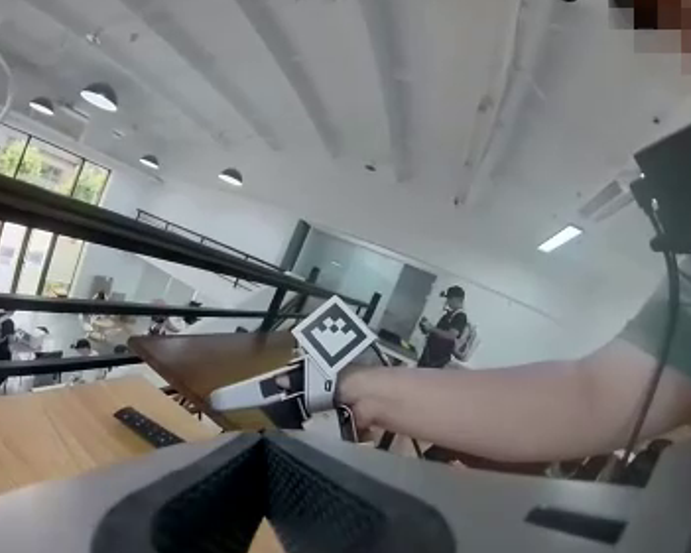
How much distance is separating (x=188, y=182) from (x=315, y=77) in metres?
4.649

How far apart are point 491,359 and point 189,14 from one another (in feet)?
23.184

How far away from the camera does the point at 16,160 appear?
3650mm

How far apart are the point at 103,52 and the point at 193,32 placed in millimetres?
1680

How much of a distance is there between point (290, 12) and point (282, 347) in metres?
3.555

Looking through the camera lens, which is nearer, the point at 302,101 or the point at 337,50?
the point at 337,50

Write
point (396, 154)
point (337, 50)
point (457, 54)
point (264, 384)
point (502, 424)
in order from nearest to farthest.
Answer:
point (502, 424)
point (264, 384)
point (457, 54)
point (337, 50)
point (396, 154)

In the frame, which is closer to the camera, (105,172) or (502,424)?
(502,424)

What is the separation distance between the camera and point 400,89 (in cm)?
348.5

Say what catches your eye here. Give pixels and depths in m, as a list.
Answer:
- remote (146, 430): 0.332 m

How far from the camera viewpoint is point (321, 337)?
1.033 feet

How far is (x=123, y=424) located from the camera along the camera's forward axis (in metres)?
0.322

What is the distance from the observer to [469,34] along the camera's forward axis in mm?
2304

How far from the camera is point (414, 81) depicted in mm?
3255

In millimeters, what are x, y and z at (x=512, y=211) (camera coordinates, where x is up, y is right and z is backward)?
(1066, 2843, -4963)

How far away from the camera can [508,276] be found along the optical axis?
5396 millimetres

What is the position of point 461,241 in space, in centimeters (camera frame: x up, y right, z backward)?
(64.9, 217.1, -566.0)

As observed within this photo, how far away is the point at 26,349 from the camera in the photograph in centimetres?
299.3
